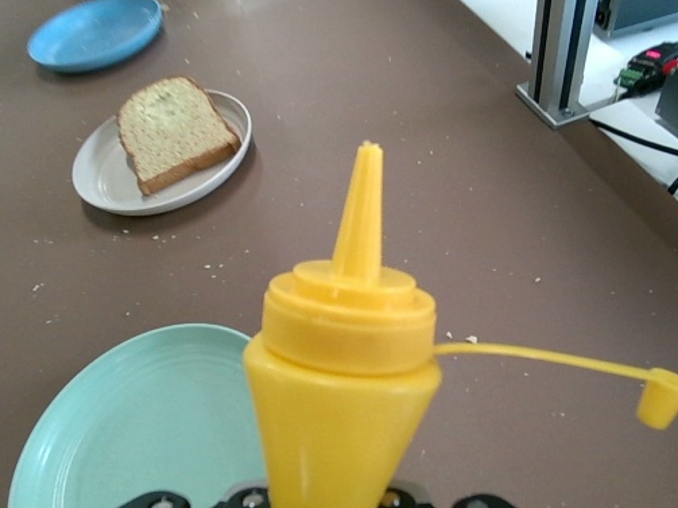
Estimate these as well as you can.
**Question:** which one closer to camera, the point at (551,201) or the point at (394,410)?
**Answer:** point at (394,410)

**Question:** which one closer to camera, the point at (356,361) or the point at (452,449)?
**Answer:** point at (356,361)

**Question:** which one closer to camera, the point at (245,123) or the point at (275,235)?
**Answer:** point at (275,235)

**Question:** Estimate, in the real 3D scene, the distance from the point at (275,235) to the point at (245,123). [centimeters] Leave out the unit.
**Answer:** 15.7

